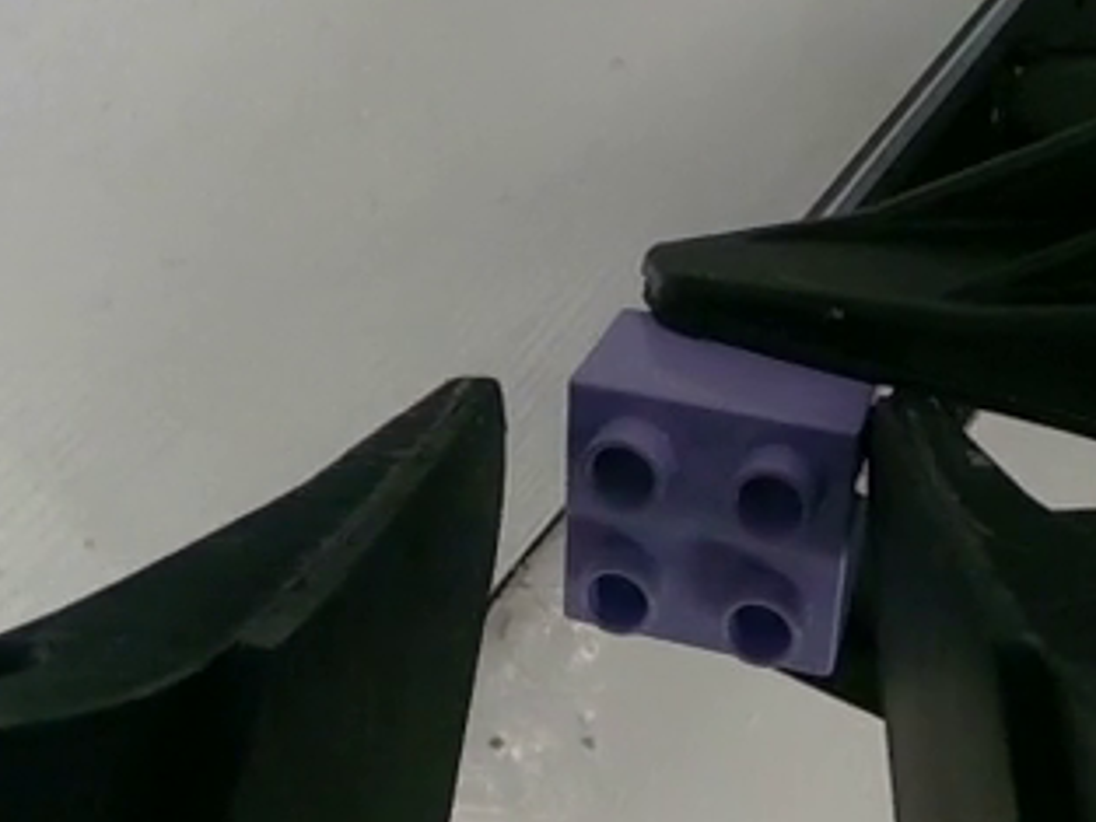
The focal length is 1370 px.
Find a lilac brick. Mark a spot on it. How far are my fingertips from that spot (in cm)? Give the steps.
Where the fingertips would meet: pixel (674, 411), depth ≈ 14.9 cm
Lilac brick: pixel (712, 452), depth ≈ 14.5 cm
Forward = object depth − fingertip depth = 14.5 − 14.9 = -0.4 cm
Right of the fingertips ≈ 0.4 cm
Down from the fingertips ≈ 0.4 cm
Distance = √(forward² + right² + down²) = √((-0.4)² + 0.4² + 0.4²) = 0.7 cm
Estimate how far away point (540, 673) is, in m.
0.428
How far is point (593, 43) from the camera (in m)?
0.401
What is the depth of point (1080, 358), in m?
0.138
